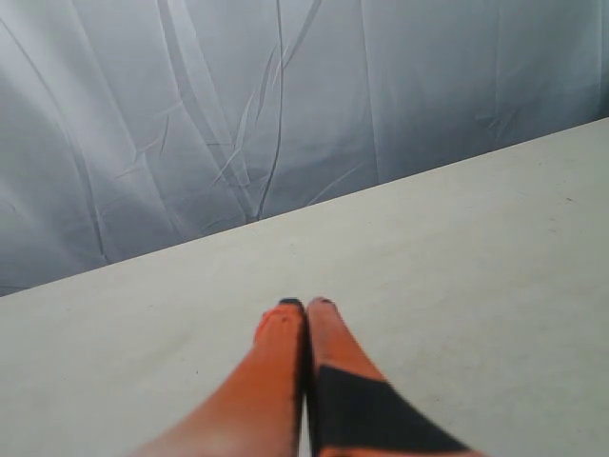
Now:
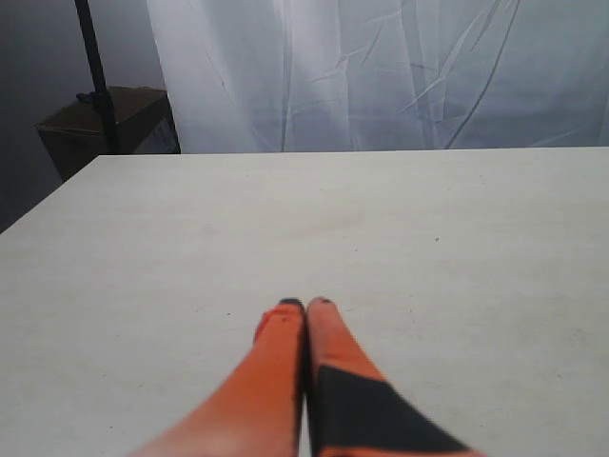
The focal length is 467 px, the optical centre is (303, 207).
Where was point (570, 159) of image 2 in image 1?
[357, 205]
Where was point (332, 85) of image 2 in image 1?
[136, 178]
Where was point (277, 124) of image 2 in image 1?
[89, 228]
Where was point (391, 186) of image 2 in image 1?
[219, 278]
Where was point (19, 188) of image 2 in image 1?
out of view
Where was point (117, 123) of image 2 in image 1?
out of view
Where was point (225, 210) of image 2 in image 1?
[55, 366]
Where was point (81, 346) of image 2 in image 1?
out of view
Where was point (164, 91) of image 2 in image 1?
out of view
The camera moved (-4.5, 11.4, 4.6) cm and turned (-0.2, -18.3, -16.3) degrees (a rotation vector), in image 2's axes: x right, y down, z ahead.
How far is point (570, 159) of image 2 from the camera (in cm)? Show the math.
Same point in image 1: (357, 205)
Lens distortion: small
Without the rotation = (357, 205) rotated by (0.2, 18.3, 16.3) degrees = (516, 242)
Parallax in y = 242 - 159 = 83 px
Pixels from centre = 242 - 207 = 35 px
Depth = (focal length · move down - pixels from centre · move ahead) / parallax = (467 · 11.4 - 35 · 4.6) / 83 = (5323.8 - 161) / 83 = 5162.8 / 83 = 62.2 cm
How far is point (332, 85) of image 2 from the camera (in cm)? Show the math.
Same point in image 1: (136, 178)
Lens distortion: small
Without the rotation = (136, 178) rotated by (0.2, 18.3, 16.3) degrees = (304, 155)
Parallax in y = 155 - 85 = 70 px
Pixels from centre = 155 - 207 = -52 px
Depth = (focal length · move down - pixels from centre · move ahead) / parallax = (467 · 11.4 - (-52) · 4.6) / 70 = (5323.8 - (-239.2)) / 70 = 5563 / 70 = 79.5 cm
